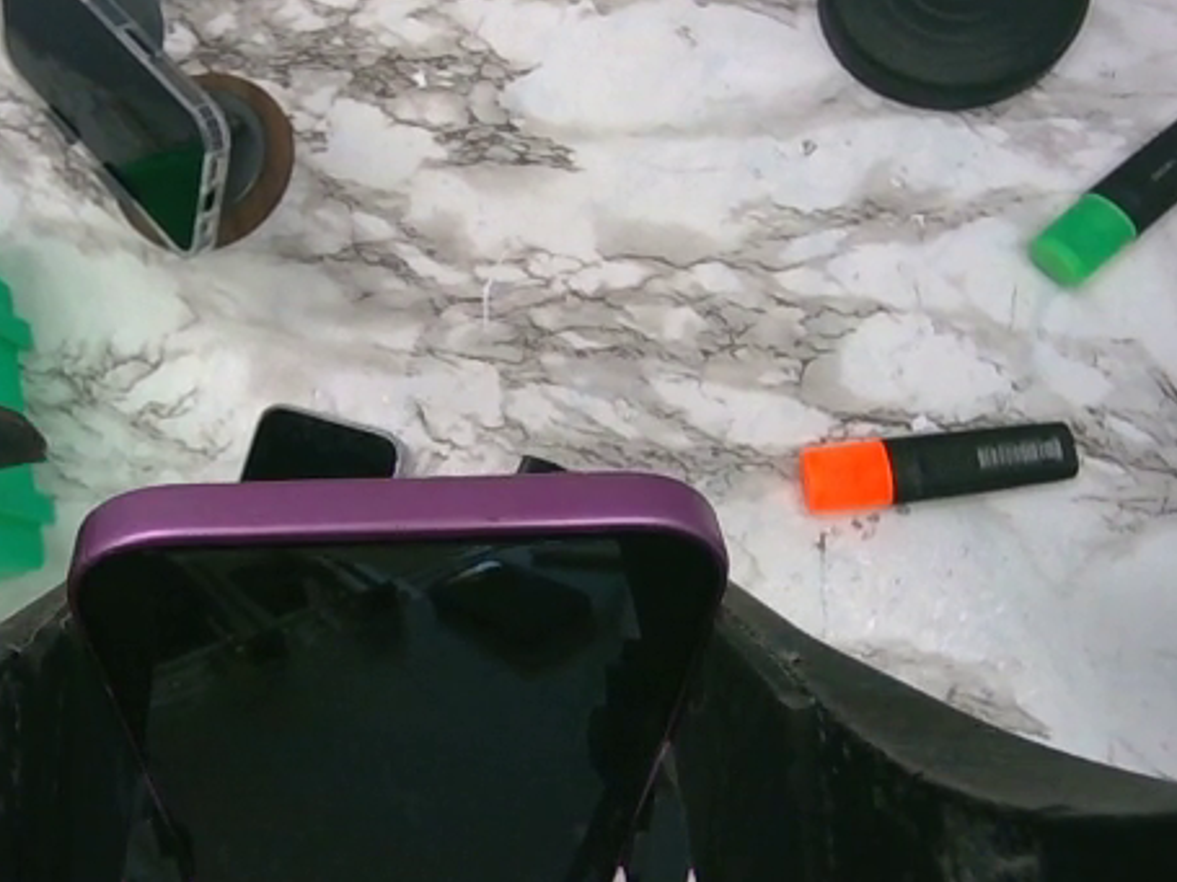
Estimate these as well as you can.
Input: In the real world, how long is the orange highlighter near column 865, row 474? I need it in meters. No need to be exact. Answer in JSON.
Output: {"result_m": 0.11}
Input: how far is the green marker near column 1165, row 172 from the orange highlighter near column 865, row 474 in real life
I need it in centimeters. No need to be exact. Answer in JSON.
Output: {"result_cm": 18}
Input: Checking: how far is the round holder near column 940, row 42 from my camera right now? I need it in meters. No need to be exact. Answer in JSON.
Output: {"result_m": 0.44}
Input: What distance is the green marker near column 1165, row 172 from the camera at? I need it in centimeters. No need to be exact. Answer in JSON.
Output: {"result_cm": 41}
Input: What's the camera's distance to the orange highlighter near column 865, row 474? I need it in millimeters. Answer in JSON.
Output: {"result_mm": 407}
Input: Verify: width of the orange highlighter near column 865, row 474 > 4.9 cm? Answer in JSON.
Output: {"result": false}
